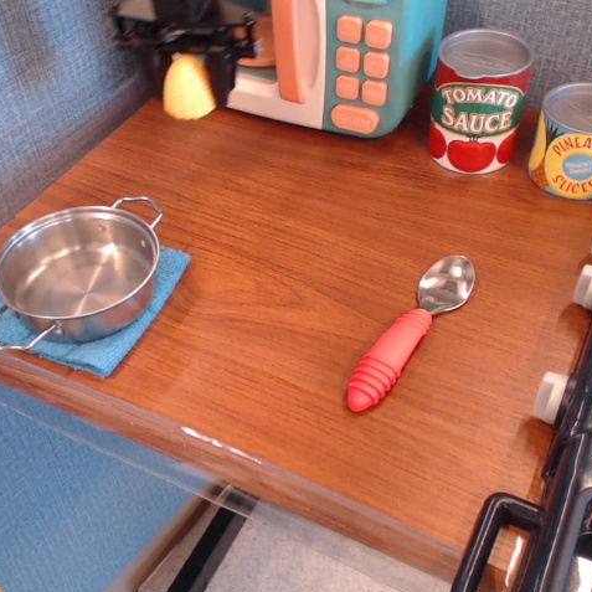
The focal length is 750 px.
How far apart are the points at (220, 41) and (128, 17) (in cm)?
6.2
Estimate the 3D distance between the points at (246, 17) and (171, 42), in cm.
5.7
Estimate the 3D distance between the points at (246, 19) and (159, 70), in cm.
7.7
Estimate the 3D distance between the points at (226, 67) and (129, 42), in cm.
7.2
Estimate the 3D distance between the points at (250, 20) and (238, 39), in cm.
2.2
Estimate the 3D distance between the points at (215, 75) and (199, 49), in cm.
2.0
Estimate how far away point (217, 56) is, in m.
0.50
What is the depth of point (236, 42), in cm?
50.3
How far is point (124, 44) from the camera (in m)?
0.52
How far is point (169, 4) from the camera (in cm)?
47.9
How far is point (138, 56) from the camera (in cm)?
51.3
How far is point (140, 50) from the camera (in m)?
0.51
